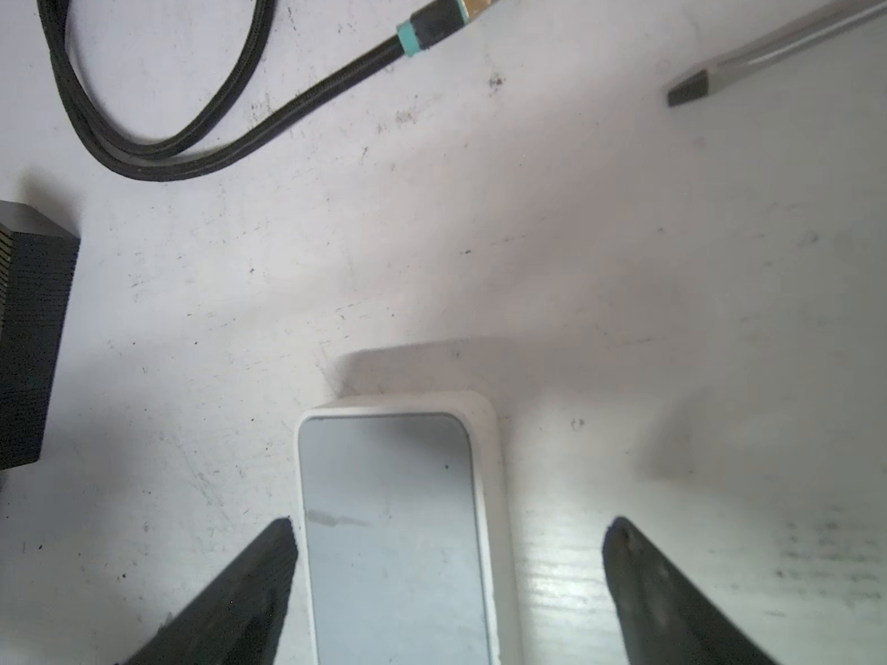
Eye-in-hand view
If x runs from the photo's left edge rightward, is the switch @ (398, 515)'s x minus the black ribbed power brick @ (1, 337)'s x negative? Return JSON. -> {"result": "no"}
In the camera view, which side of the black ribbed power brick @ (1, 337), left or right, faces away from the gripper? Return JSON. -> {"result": "left"}
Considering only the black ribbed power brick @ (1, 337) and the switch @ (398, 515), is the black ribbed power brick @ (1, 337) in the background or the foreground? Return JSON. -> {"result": "the background"}
